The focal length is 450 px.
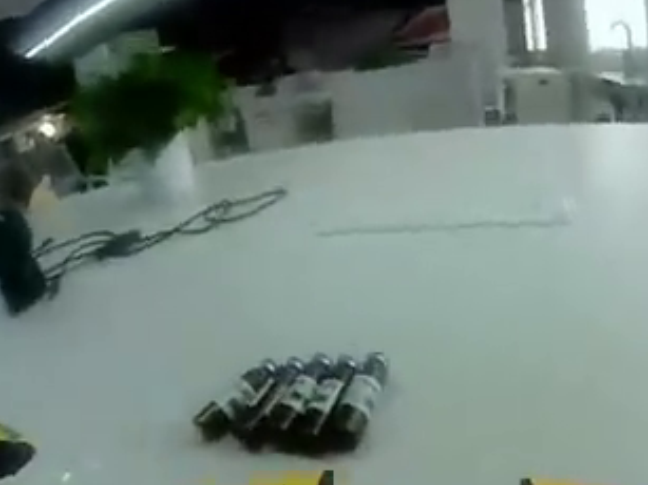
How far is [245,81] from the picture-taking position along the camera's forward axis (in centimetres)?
523.2

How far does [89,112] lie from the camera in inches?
30.52

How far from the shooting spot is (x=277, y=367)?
28.1 centimetres

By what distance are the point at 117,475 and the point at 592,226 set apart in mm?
466

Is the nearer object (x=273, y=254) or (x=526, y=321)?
(x=526, y=321)

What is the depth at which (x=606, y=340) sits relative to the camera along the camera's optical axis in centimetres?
23.7

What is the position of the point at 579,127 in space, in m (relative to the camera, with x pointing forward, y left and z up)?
(0.855, -0.556, 0.269)

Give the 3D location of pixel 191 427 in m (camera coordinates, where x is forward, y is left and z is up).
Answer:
(0.264, 0.092, -0.115)

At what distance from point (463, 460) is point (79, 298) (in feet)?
1.702

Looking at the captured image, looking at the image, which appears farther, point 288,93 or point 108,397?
point 288,93

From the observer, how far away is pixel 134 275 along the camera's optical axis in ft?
1.809

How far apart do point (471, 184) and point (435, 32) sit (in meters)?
4.812

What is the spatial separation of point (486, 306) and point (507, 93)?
2.613m

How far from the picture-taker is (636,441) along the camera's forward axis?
162 millimetres

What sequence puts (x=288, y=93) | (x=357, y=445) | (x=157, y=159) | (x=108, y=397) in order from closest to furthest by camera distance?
(x=357, y=445), (x=108, y=397), (x=157, y=159), (x=288, y=93)

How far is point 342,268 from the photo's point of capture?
1.413 ft

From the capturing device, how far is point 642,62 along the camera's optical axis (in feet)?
6.235

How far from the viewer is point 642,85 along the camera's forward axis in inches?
45.41

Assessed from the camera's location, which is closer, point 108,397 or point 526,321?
point 526,321

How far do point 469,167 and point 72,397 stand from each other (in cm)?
62.2

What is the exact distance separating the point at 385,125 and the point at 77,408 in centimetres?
114.8

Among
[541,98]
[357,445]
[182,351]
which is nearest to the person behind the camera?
[357,445]

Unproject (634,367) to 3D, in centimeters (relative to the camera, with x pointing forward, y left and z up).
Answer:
(20.7, -17.8, -7.5)
